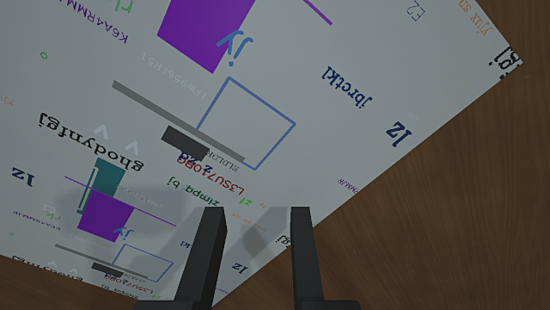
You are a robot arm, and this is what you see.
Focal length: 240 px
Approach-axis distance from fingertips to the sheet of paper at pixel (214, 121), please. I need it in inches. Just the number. 0.5
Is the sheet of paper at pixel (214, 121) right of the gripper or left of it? left
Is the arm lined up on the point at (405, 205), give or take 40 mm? No
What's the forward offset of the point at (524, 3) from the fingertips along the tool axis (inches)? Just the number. 0.4
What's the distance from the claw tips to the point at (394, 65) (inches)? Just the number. 3.9
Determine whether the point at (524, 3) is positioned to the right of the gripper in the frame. Yes
